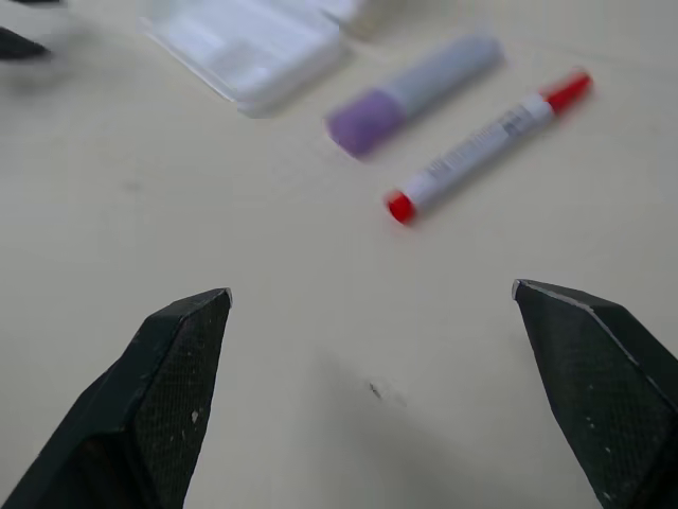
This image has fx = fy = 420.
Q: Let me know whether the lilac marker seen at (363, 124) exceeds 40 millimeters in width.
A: no
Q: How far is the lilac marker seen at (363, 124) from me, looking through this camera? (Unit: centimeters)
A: Roughly 23 centimeters from the viewpoint.
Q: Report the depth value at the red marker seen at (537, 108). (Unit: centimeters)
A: It's roughly 21 centimeters from the lens.
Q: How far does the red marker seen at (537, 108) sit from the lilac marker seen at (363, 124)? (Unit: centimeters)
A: Approximately 9 centimeters.
